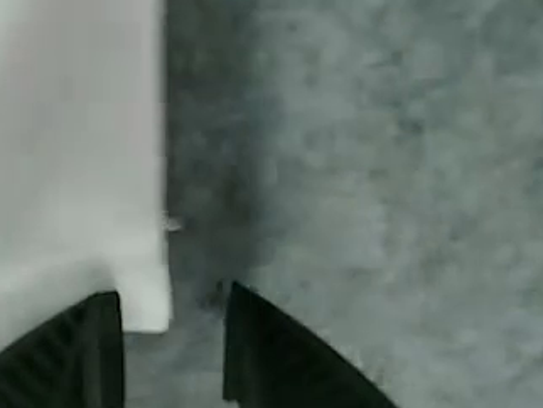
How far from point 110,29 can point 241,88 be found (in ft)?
0.07

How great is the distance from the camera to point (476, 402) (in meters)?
0.14

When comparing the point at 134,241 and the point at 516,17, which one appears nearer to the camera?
the point at 516,17

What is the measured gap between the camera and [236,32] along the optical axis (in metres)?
0.11

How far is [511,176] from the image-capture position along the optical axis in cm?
12.3

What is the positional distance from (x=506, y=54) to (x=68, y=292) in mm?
84

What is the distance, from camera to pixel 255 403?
120mm

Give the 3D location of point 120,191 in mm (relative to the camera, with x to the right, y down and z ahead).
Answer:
(-26, -2, 131)

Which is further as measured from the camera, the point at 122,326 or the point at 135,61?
the point at 122,326

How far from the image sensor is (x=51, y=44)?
0.382ft

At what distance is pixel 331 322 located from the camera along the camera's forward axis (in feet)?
0.43

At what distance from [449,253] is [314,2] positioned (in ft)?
0.16

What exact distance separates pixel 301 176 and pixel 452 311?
37 millimetres

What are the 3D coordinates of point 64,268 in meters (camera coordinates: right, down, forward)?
(-0.038, 0.012, 0.136)

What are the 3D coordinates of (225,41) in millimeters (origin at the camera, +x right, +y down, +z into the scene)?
(-7, -23, 107)

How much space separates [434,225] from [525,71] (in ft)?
0.09

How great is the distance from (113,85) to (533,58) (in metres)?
0.06

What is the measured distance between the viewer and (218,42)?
107mm

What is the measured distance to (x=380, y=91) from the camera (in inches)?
4.50

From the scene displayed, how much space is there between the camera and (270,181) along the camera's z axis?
0.388 ft
